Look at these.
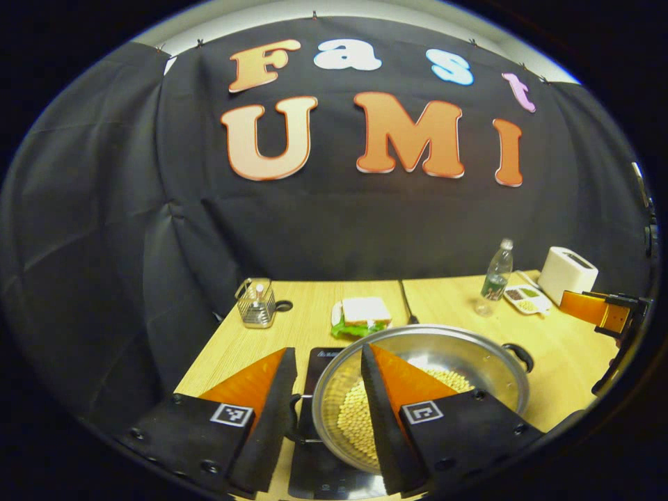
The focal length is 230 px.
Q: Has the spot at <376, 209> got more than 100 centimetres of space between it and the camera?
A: No.
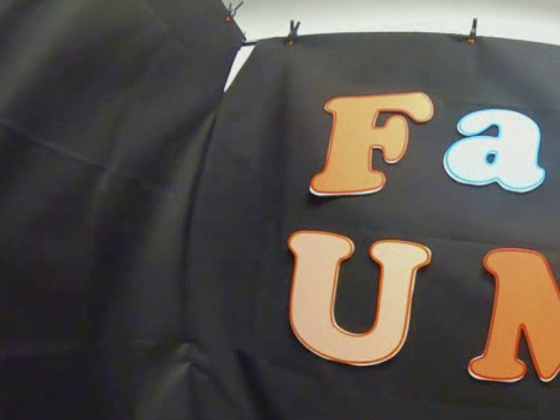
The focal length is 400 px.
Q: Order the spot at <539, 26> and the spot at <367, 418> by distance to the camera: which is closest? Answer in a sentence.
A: Between the spot at <367, 418> and the spot at <539, 26>, the nearer to the camera turns out to be the spot at <367, 418>.
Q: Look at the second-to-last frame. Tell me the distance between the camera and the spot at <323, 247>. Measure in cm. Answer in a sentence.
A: The camera is separated from the spot at <323, 247> by 68.2 centimetres.
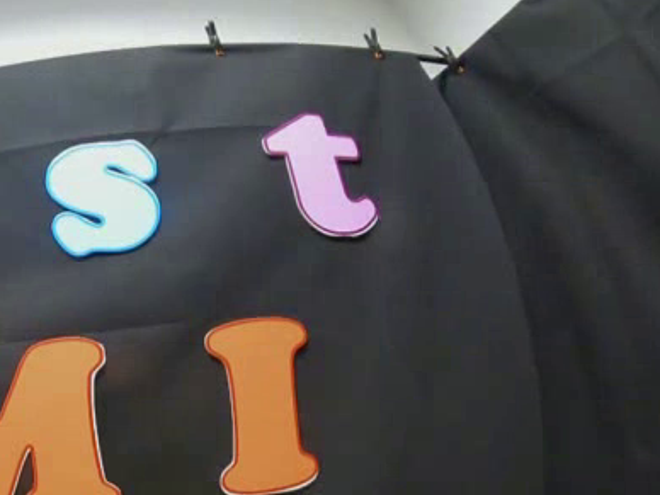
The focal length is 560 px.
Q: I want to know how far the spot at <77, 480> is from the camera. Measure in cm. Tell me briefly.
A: The spot at <77, 480> is at a depth of 64.6 centimetres.
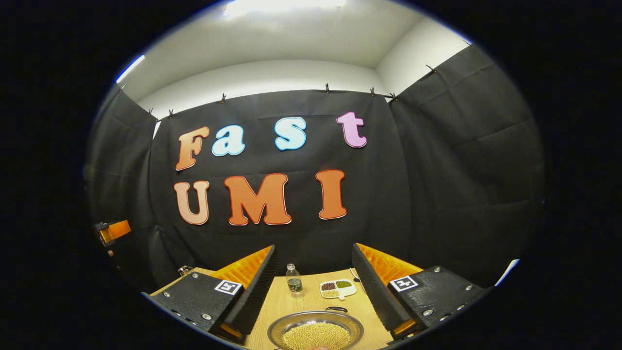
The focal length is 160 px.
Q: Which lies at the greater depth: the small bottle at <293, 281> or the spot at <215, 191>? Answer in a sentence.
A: Between the small bottle at <293, 281> and the spot at <215, 191>, the more distant from the lens is the spot at <215, 191>.
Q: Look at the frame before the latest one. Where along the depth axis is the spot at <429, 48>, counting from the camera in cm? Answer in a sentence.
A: The spot at <429, 48> appears at a camera distance of 128.4 centimetres.
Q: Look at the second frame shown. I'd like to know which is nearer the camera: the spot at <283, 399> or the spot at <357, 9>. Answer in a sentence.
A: Comparing the spot at <283, 399> with the spot at <357, 9>, the nearer to the camera is the spot at <283, 399>.
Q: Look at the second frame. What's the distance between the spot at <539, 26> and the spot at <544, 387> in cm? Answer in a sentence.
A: In the real scene, the spot at <539, 26> and the spot at <544, 387> are separated by 121.6 centimetres, point to point.
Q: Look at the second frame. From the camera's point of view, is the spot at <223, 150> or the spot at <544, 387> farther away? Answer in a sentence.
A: From the camera's viewpoint, the farther of the spot at <544, 387> and the spot at <223, 150> is the spot at <223, 150>.
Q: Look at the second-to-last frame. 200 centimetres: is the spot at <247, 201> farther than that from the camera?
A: No.
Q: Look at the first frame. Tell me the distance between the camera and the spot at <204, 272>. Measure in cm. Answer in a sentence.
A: The camera is separated from the spot at <204, 272> by 65.7 centimetres.
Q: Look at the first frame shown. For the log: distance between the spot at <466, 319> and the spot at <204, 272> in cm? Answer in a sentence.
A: The spot at <204, 272> lies at a distance from the spot at <466, 319> of about 81.6 centimetres.
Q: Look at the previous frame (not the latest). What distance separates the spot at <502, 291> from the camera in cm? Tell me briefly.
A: The depth at the spot at <502, 291> is 106.4 centimetres.
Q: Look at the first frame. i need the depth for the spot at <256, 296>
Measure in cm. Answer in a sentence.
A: Along the camera's viewing axis, the spot at <256, 296> is 46.3 centimetres out.
